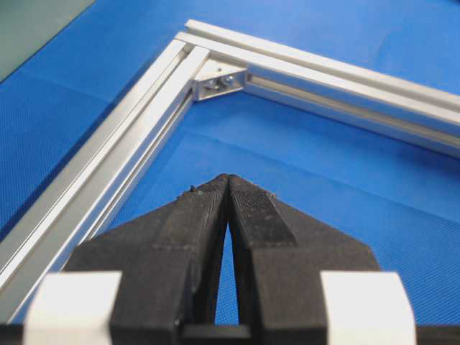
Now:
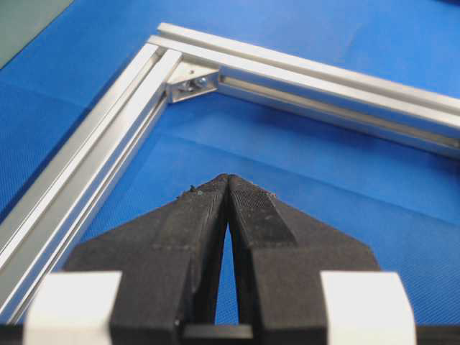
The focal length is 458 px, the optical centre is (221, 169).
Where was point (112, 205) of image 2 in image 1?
[134, 202]
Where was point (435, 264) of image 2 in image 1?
out of view
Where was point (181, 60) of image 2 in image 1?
[209, 57]
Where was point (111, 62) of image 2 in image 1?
[137, 58]
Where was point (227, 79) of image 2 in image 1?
[255, 78]
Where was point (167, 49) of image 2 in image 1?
[194, 46]
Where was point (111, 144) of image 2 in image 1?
[136, 140]
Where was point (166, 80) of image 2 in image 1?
[193, 77]
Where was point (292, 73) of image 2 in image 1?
[322, 74]
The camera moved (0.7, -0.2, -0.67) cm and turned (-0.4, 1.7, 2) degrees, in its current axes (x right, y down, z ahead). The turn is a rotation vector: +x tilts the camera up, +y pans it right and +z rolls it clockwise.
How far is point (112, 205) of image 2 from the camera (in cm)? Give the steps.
In image 1: (134, 202)
Lens distortion: small
With the camera's turn undone = (134, 202) rotated by (0.4, -1.7, -2) degrees = (121, 202)
Shift in x = 121 − 112 = 9 px, too small to triangulate
Depth ≈ 26.1 cm
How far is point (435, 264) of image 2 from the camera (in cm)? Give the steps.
In image 1: out of view, so can't triangulate
Depth ≈ 25.1 cm
